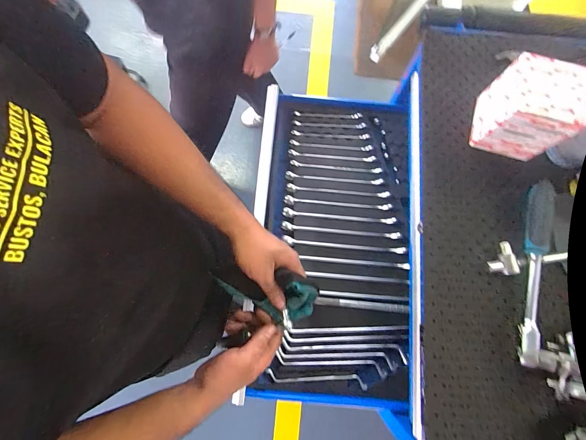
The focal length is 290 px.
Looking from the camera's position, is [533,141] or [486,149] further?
[486,149]

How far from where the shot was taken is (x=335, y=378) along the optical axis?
0.53 m

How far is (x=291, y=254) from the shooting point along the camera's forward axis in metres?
0.40

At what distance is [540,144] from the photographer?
0.41m

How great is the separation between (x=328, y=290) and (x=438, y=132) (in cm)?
32.7

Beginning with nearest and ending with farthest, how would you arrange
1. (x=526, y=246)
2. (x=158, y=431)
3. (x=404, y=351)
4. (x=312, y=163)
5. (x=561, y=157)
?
(x=158, y=431)
(x=526, y=246)
(x=561, y=157)
(x=404, y=351)
(x=312, y=163)

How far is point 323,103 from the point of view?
64.0cm

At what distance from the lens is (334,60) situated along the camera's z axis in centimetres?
168.9

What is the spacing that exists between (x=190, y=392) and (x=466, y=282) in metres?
0.39

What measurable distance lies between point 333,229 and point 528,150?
1.077ft

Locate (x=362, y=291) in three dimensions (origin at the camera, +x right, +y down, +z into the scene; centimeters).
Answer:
(13.1, 13.4, 55.3)

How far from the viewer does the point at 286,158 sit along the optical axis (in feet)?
2.02

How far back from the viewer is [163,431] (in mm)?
325

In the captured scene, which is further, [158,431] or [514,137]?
[514,137]

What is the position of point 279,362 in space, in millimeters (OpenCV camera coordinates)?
(-24, 256, 527)

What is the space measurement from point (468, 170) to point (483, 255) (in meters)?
0.13

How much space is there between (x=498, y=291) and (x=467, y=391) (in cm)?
14.0

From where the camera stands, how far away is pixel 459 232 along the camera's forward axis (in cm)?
42.7

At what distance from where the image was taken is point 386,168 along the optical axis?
618 mm

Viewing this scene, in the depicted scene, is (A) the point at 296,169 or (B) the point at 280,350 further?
(A) the point at 296,169

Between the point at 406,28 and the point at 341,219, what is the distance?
4.706 ft

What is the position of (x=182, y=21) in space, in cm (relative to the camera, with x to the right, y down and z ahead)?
(-22.5, -40.3, 59.4)

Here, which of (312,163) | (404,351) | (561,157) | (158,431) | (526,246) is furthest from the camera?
(312,163)
